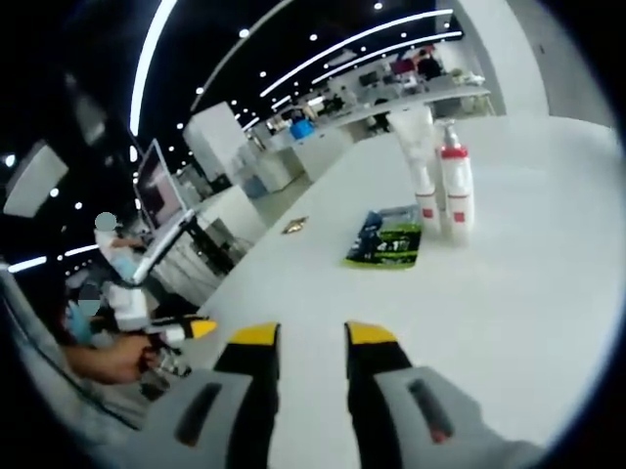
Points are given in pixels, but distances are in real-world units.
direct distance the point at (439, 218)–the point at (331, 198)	0.356 m
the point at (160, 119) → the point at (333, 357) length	4.672 m
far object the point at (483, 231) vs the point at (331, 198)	the point at (331, 198)
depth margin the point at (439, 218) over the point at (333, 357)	0.034 m
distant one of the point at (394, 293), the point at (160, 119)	the point at (160, 119)
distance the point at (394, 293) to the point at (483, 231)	0.168 m
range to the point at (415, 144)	0.225 m
